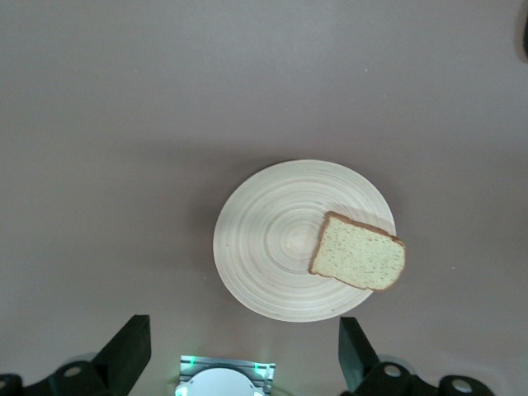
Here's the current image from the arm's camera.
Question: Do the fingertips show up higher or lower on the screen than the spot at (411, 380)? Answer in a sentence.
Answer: In the shot, the fingertips appear higher than the spot at (411, 380).

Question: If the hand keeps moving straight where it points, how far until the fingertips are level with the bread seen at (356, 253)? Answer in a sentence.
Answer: The fingertips would come level with the bread seen at (356, 253) after a forward move of 35.6 cm.

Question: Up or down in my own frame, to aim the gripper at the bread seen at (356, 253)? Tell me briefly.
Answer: The gripper should go down.

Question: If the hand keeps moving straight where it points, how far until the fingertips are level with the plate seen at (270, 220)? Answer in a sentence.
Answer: The fingertips would come level with the plate seen at (270, 220) after a forward move of 37.2 cm.

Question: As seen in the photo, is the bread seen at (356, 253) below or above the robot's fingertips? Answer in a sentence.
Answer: In the photo, the bread seen at (356, 253) is above the robot's fingertips.

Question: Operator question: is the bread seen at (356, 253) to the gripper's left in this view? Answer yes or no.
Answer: no

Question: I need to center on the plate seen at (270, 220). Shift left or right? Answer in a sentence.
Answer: For alignment with the plate seen at (270, 220), the direction of travel is right.

